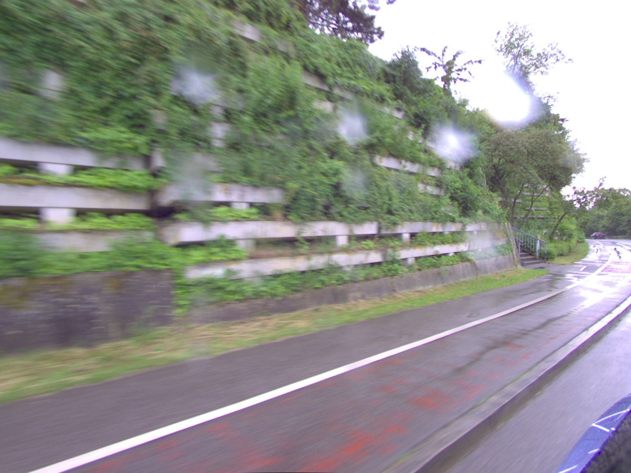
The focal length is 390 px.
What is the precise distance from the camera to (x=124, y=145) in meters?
5.52

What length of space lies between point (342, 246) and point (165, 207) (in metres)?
3.48

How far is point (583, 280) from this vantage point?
12.6 metres

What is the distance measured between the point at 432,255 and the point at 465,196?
3890 mm

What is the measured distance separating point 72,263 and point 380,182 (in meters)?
6.41

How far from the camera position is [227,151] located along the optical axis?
653 centimetres

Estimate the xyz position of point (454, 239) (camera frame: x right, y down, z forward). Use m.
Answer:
(4.00, 0.07, 11.59)

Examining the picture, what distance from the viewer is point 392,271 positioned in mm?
8716

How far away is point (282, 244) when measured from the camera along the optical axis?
6.97 meters

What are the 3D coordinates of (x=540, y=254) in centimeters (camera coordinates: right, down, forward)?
(1068, 82, 1940)

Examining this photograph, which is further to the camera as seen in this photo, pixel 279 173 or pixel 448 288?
pixel 448 288

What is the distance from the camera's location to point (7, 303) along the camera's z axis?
384 cm

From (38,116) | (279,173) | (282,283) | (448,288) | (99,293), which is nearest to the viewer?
(99,293)

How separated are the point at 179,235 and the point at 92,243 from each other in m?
1.14

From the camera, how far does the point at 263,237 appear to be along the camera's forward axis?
641 centimetres

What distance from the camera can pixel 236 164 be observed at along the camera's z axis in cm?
618

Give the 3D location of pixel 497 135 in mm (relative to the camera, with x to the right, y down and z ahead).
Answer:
(10521, -5639, 23438)

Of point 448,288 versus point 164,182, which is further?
point 448,288

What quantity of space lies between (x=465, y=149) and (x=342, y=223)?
10.3 metres

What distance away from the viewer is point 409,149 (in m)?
11.2

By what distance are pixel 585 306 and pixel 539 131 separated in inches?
771

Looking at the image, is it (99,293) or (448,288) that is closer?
(99,293)

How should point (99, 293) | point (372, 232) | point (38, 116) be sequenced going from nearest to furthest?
point (99, 293), point (38, 116), point (372, 232)
